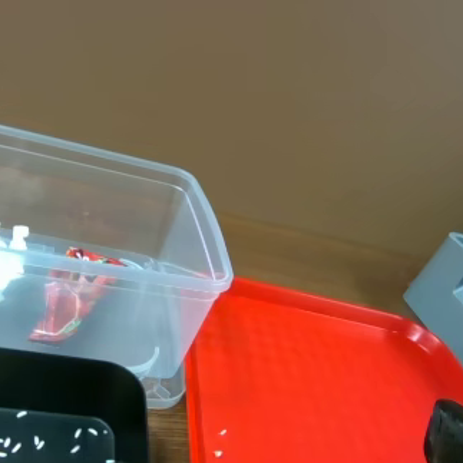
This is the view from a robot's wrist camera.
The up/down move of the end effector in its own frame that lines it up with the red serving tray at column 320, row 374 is 19.8 centimetres down.
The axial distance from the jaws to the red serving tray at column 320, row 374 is 25.2 centimetres.
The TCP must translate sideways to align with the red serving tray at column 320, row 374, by 10.1 centimetres right.
